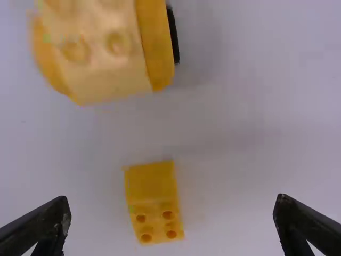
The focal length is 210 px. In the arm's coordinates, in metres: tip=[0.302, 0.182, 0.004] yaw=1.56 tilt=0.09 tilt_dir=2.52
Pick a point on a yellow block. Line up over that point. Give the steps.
Yellow block: pixel (154, 202)
Going straight down, the gripper lands at: (169, 159)
Gap right in the image ≈ -0.010 m
Gap up in the image ≈ -0.015 m
Image right, in the arm's axes = (cos(yaw), sin(yaw)) = (cos(1.56), sin(1.56)) = (0.011, 1.000)
Image up, in the arm's axes = (-sin(yaw), cos(yaw)) = (-1.000, 0.011)
Move = gap right × image right + gap up × image up = -0.010 × (0.011, 1.000) + (-0.015) × (-1.000, 0.011) = (0.015, -0.010) m
Target = tip + move = (0.302, 0.182) + (0.015, -0.010) = (0.317, 0.172) m
Length of the move = √(0.015² + (-0.010)²) = 0.018 m
Lined up before the move (within 0.02 m)? 0.018 < 0.02, so yes
